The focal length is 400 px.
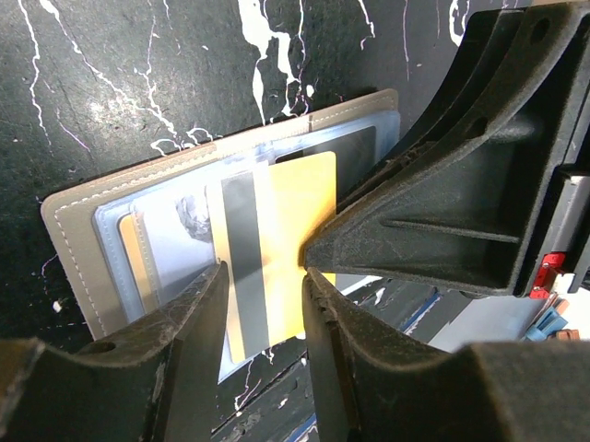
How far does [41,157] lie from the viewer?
0.101 m

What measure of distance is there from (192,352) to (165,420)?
2.2cm

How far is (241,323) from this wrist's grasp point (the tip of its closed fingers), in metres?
0.031

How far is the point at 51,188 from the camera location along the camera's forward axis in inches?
4.15

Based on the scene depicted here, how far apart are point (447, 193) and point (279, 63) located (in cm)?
7.9

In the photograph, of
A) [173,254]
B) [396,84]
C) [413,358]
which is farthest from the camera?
[396,84]

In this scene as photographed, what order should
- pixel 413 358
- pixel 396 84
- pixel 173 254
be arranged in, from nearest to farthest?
pixel 413 358 < pixel 173 254 < pixel 396 84

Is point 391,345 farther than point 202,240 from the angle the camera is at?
No

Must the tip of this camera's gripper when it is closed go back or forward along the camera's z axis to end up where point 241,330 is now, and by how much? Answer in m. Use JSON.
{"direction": "forward", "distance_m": 0.018}

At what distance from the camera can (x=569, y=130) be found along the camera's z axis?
0.133m

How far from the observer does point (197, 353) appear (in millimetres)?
92

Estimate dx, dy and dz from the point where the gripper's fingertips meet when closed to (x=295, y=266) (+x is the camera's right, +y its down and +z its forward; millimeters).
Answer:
(13, 0, 24)

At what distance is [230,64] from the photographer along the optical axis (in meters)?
0.132

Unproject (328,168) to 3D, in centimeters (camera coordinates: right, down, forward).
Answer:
(1.4, -2.2, 16.8)

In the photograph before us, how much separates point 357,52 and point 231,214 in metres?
0.090

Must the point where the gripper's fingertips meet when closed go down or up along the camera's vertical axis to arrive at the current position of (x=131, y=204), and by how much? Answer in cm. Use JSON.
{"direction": "up", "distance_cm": 2.4}

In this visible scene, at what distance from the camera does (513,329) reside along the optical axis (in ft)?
2.131

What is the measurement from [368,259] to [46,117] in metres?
0.123

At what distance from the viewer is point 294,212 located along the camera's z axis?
16.4cm

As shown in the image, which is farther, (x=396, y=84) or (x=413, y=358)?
(x=396, y=84)

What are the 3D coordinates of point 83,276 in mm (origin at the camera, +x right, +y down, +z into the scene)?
(-65, 17, 118)

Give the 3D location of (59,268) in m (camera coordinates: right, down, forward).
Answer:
(-0.071, 0.014, 0.114)

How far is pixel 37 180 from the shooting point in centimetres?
10.2

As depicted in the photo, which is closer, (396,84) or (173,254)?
(173,254)

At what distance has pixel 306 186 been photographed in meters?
0.164

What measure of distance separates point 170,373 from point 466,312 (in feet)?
1.385
